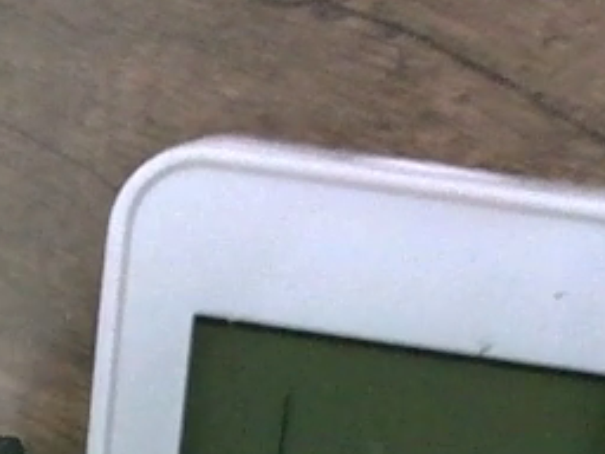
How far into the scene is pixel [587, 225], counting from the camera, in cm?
About 7.7 centimeters.
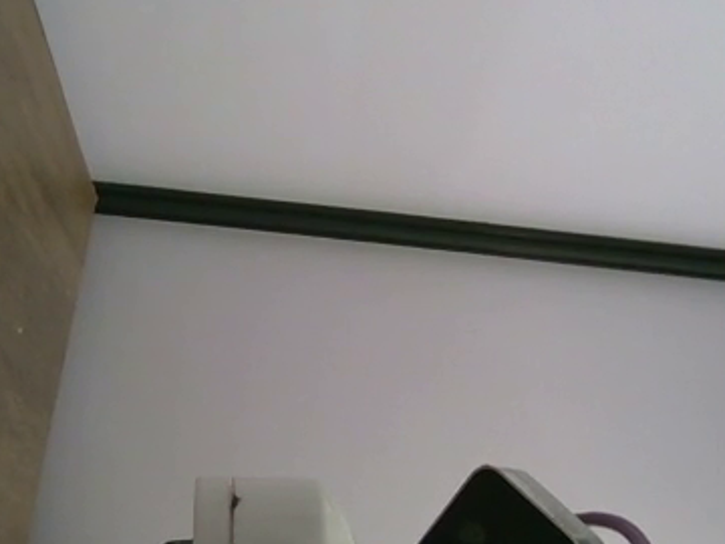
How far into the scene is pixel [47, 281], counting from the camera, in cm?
About 72.2 centimeters.
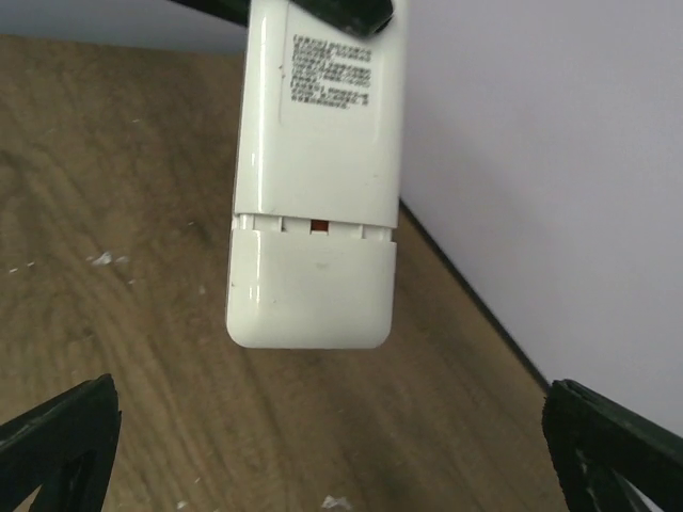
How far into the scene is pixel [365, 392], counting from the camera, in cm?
About 38.2 centimeters.
